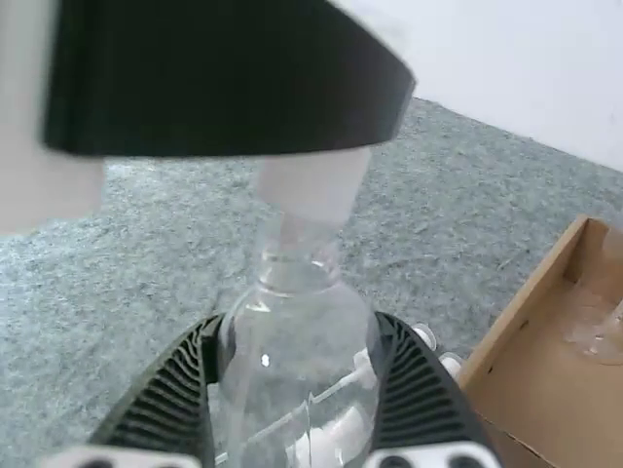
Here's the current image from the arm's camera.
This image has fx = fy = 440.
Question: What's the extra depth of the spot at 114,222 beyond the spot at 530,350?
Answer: 0.052 meters

